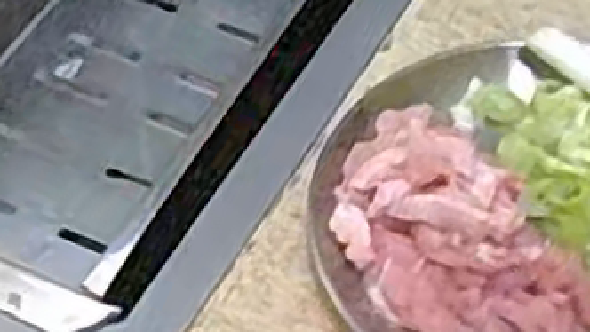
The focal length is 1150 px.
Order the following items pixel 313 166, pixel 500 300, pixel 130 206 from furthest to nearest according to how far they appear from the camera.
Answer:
pixel 130 206 > pixel 313 166 > pixel 500 300

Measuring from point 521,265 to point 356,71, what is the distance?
15.1 cm

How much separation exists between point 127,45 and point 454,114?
202 millimetres

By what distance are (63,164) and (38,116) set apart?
3.4 centimetres

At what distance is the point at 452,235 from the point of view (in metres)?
0.43

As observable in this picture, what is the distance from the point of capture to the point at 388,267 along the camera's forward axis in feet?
1.47

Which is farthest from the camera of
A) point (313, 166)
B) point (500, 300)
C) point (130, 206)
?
point (130, 206)

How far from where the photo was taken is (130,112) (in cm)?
60.1

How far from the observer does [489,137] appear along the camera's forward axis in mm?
506

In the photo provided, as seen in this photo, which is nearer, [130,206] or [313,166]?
[313,166]

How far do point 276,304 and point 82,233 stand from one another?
0.444 ft

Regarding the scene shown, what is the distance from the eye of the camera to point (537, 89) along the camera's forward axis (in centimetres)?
51.0

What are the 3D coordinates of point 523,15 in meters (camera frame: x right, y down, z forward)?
(0.113, -0.075, 0.567)

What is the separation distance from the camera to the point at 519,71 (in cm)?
51.4

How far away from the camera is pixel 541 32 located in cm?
52.1

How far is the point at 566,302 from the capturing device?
0.43 m

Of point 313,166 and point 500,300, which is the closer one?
point 500,300

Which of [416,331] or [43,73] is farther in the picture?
[43,73]

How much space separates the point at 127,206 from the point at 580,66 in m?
0.22

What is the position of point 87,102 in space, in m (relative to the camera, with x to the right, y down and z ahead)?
(-0.107, -0.033, 0.605)

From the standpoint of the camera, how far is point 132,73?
61.4 cm

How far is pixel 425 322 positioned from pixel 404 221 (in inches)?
1.59

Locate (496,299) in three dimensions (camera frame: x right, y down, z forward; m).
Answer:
(0.078, 0.051, 0.438)
